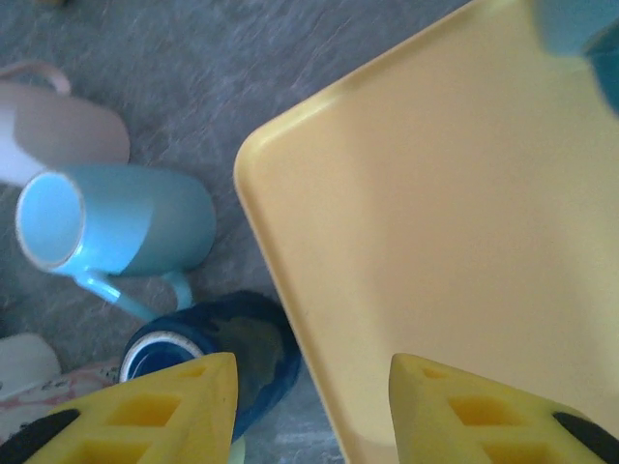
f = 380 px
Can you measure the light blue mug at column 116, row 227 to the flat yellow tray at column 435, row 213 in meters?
0.192
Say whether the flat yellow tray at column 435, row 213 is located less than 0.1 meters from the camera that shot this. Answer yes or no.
no
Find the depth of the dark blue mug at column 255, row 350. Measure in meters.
0.225
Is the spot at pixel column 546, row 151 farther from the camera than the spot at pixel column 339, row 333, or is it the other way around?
spot at pixel column 339, row 333
